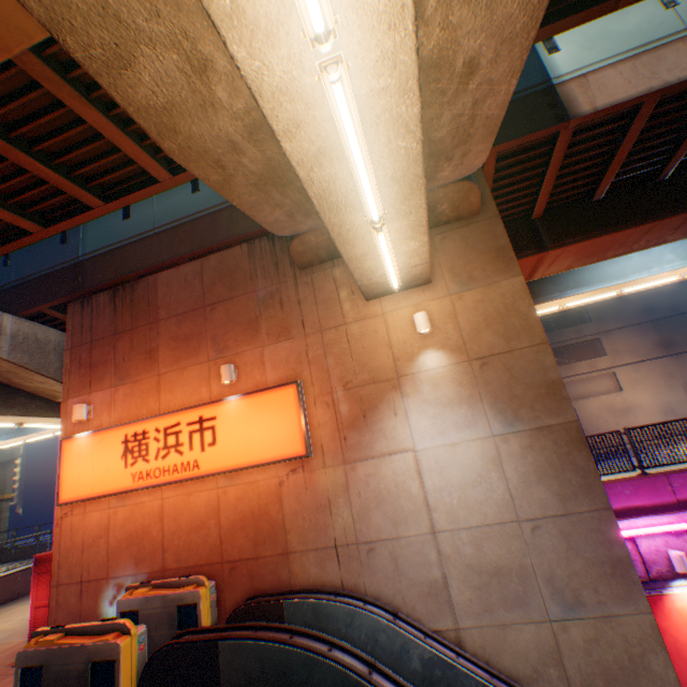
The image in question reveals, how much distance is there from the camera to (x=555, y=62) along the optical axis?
823 cm

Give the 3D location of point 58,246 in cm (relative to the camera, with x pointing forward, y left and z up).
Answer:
(1136, 942, 321)

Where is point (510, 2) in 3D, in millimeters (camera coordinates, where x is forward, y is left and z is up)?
(3338, -1622, 3312)

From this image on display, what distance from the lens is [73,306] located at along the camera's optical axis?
34.2ft

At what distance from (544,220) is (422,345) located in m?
7.03

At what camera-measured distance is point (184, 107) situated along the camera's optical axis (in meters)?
3.71

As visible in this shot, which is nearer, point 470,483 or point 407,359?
point 470,483

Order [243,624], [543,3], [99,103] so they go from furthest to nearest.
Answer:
[99,103]
[243,624]
[543,3]

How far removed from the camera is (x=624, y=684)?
527 cm

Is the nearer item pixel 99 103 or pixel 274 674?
pixel 274 674

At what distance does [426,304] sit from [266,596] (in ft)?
22.2

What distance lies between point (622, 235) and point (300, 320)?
10134 millimetres

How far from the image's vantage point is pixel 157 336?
9.30m

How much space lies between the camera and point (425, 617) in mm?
6145

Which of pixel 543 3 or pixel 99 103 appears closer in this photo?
pixel 543 3

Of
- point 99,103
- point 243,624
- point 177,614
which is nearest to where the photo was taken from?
point 243,624

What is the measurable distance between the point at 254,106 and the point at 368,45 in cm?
153

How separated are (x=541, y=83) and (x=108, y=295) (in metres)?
12.8

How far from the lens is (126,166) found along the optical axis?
7176mm

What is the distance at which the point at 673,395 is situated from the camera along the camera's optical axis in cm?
2642

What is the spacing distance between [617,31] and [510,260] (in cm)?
623

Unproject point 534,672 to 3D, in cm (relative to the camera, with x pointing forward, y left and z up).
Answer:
(557, -309, -534)

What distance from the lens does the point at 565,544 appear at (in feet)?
19.3
